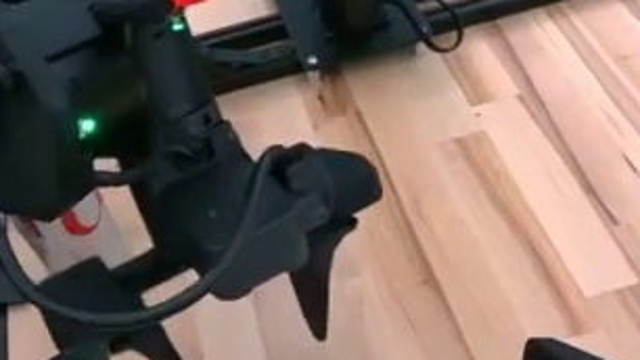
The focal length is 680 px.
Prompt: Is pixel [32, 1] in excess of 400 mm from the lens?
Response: no

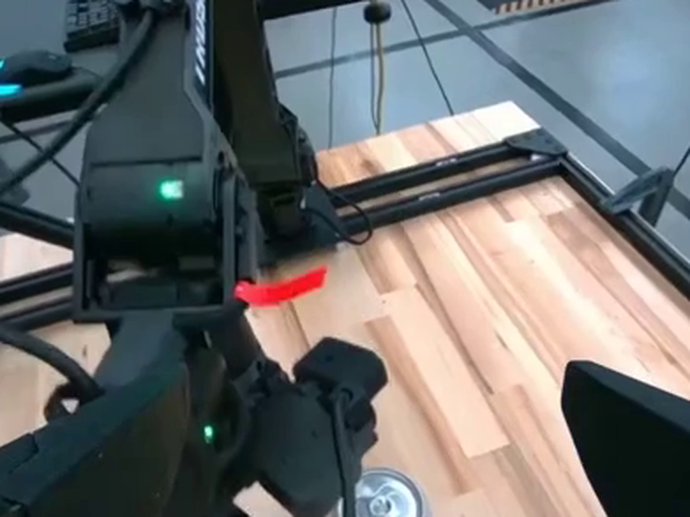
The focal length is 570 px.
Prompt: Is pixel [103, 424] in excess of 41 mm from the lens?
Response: yes

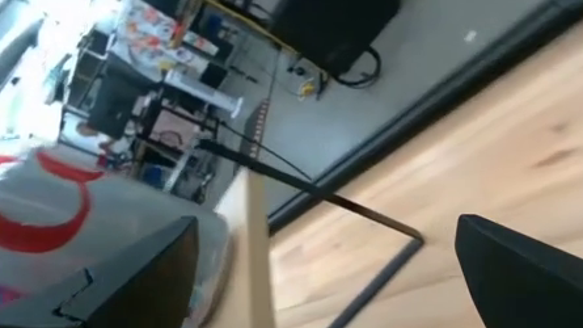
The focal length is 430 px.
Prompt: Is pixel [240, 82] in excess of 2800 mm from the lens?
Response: yes

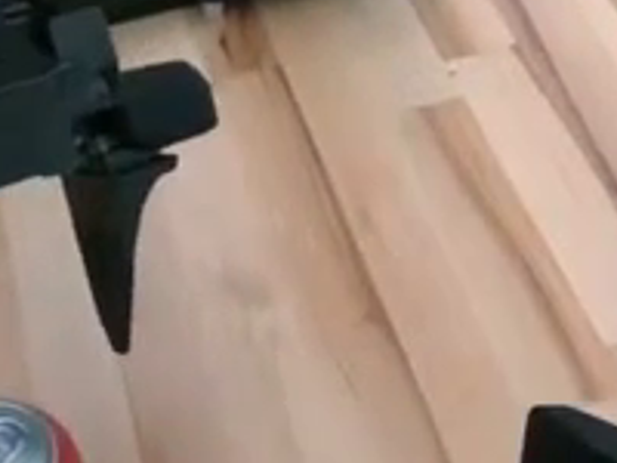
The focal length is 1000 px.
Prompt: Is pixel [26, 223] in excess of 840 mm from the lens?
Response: no

